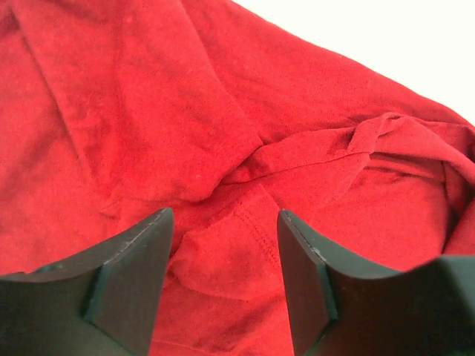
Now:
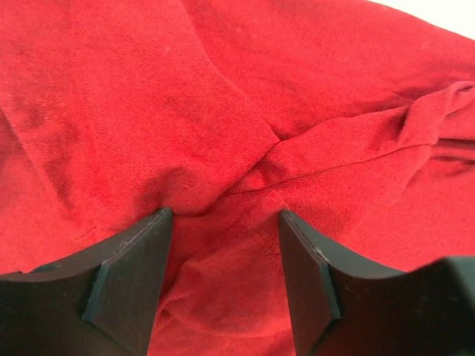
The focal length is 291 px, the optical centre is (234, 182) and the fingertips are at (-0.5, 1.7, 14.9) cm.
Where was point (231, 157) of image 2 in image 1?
[230, 152]
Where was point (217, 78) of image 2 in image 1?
[223, 93]
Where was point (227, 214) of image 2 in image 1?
[221, 199]
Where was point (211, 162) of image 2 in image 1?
[215, 154]
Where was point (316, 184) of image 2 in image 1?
[289, 178]
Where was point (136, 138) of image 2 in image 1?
[162, 133]
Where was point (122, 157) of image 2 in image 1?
[147, 147]
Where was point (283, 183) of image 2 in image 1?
[265, 177]
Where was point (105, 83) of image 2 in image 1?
[141, 91]
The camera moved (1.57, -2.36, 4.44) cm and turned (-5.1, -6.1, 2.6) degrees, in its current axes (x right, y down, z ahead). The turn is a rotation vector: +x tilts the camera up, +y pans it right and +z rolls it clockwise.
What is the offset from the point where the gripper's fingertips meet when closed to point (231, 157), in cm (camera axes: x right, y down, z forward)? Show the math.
In image 1: (230, 152)
Lens distortion: small
Without the rotation = (230, 152) rotated by (5.1, 6.1, -2.6) degrees = (259, 125)
Parallax in y = 125 − 157 = -32 px
Pixels from centre = 125 − 182 = -57 px
Depth = (focal length × move down − pixels from centre × move ahead) ÷ parallax = (291 × (-2.36) − (-57) × 4.44) ÷ (-32) = (-686.76 − (-253.08)) ÷ (-32) = -433.68 ÷ (-32) = 13.6 cm
Right of the camera = (x − centre x) × depth ÷ focal length = (231 − 234) × 13.6 ÷ 291 = -0.1 cm
Down from the camera = (y − centre y) × depth ÷ focal length = (157 − 182) × 13.6 ÷ 291 = -1.2 cm
From the fingertips = (right, down, depth) − fingertips = (-0.1, -1.2, 13.6) − (-0.5, 1.7, 14.9) = (0.4, -2.9, -1.3) cm
Between the fingers? no
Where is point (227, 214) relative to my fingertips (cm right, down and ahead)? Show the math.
In image 1: (221, 199)
Lens distortion: small
Without the rotation = (221, 199) rotated by (5.1, 6.1, -2.6) degrees = (252, 173)
Parallax in y = 173 − 214 = -41 px
Pixels from centre = 173 − 182 = -9 px
Depth = (focal length × move down − pixels from centre × move ahead) ÷ parallax = (291 × (-2.36) − (-9) × 4.44) ÷ (-41) = (-686.76 − (-39.96)) ÷ (-41) = -646.8 ÷ (-41) = 15.8 cm
Right of the camera = (x − centre x) × depth ÷ focal length = (227 − 234) × 15.8 ÷ 291 = -0.4 cm
Down from the camera = (y − centre y) × depth ÷ focal length = (214 − 182) × 15.8 ÷ 291 = 1.7 cm
From the fingertips = (right, down, depth) − fingertips = (-0.4, 1.7, 15.8) − (-0.5, 1.7, 14.9) = (0.1, 0.0, 0.9) cm
Between the fingers? maybe
